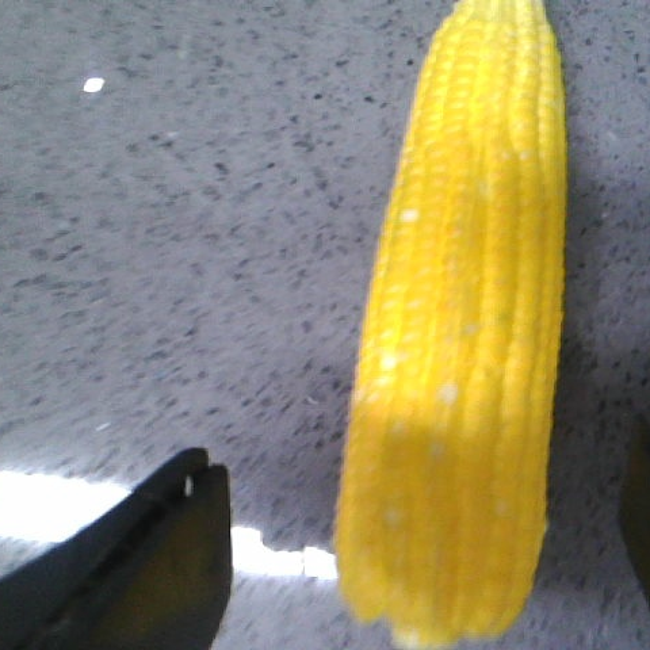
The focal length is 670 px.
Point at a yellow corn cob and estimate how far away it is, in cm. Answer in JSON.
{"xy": [443, 513], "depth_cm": 14.8}
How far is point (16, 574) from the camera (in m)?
0.077
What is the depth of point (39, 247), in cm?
19.8
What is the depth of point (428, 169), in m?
0.167
